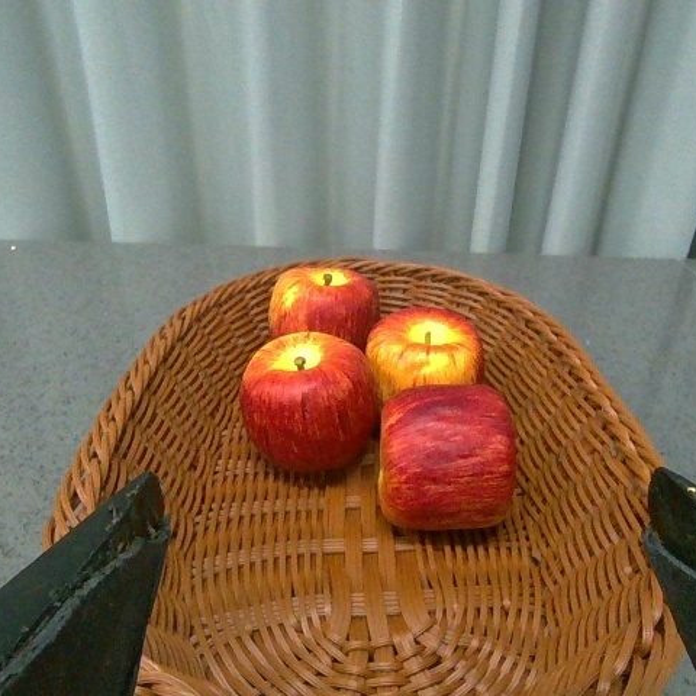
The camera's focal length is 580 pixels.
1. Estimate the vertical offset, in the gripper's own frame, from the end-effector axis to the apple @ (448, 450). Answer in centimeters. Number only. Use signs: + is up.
-8.7
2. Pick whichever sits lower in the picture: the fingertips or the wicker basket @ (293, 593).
the wicker basket @ (293, 593)
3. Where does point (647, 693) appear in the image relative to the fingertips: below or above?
below
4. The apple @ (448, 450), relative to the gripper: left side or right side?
right
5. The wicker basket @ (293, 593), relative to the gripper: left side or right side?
left
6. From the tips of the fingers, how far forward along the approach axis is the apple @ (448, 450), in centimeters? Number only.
11.5
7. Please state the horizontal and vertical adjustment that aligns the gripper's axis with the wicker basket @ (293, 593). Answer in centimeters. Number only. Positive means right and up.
[-3.0, -14.2]
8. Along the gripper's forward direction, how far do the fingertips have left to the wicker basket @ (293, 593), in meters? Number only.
0.086
